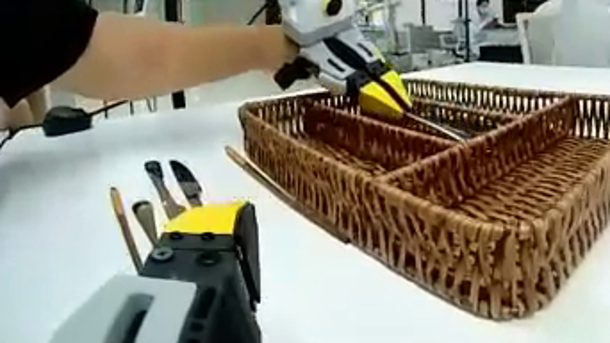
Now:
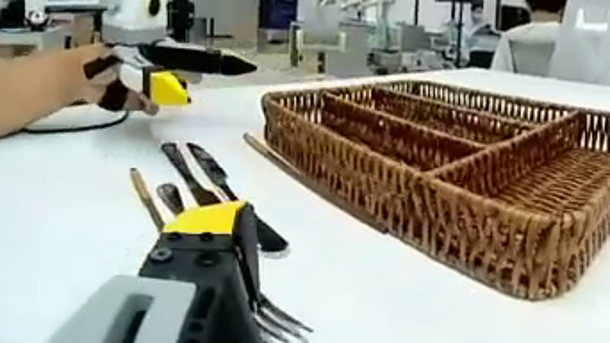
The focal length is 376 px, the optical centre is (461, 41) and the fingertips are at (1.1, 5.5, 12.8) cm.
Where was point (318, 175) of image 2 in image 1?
[288, 185]
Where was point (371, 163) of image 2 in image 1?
[327, 169]
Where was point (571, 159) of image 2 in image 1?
[564, 150]
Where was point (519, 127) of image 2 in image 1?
[501, 120]
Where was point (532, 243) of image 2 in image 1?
[486, 257]
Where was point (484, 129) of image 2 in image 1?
[469, 124]
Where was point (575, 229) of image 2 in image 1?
[536, 239]
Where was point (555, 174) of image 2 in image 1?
[543, 168]
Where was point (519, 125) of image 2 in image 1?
[503, 118]
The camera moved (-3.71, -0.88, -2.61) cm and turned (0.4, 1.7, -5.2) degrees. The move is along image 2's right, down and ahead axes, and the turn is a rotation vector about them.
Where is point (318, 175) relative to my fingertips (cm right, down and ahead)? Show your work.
In image 1: (288, 185)
Lens distortion: too large to triangulate
Depth ≈ 28.4 cm
Right of the camera ≈ -12.0 cm
Down from the camera ≈ 11.3 cm
Offset = (right, down, depth) − fingertips = (-12.0, 11.3, 28.4) − (1.1, 5.5, 12.8) = (-13.1, 5.8, 15.6) cm
If I closed now, would that point be between the fingertips? no
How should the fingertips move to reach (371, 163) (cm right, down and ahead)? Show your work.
In image 1: (327, 169)
Lens distortion: too large to triangulate
Depth ≈ 23.8 cm
Right of the camera ≈ -6.1 cm
Down from the camera ≈ 8.2 cm
Offset = (right, down, depth) − fingertips = (-6.1, 8.2, 23.8) − (1.1, 5.5, 12.8) = (-7.2, 2.7, 11.0) cm
If I closed now, would that point be between the fingertips? no
